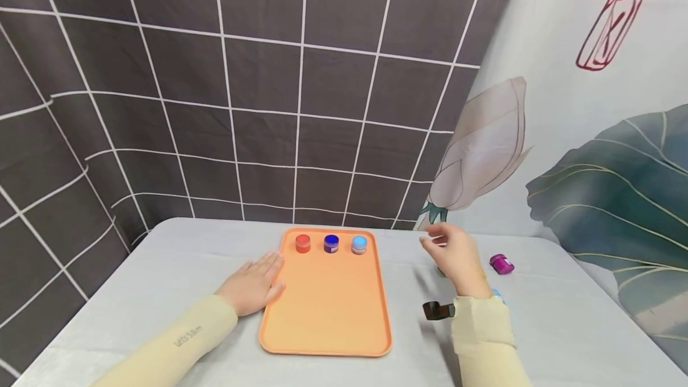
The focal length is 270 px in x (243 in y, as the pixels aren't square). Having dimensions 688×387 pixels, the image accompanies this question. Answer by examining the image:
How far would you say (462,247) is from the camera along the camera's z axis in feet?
1.393

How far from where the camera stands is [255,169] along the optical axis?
57.3cm

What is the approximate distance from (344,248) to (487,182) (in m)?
0.357

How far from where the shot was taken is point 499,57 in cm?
46.0

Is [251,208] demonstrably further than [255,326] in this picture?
Yes

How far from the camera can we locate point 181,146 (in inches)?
21.03

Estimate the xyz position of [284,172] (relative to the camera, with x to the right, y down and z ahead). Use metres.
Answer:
(-0.130, -0.051, 0.583)

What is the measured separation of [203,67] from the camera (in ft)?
1.448

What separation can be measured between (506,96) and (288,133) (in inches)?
16.25

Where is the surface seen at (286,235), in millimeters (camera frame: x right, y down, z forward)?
(-135, 108, 623)

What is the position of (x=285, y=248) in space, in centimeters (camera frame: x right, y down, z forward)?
(-13.0, 13.3, 58.6)

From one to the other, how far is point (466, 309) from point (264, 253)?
38.2 cm

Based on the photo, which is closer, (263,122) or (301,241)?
(263,122)

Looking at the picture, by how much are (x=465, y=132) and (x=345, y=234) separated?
0.356 meters

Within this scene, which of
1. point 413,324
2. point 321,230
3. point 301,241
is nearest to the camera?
point 413,324

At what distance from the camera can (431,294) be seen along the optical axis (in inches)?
21.15

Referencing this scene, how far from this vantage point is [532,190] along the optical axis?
24.71 inches

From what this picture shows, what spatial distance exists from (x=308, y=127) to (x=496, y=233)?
1.806ft

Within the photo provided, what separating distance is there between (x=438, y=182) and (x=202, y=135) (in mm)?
524

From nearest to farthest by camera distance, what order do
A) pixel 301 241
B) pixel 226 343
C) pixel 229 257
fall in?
pixel 226 343 → pixel 229 257 → pixel 301 241

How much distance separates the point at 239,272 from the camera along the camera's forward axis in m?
0.494

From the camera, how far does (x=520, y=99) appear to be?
1.685ft

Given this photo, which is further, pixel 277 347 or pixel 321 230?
pixel 321 230
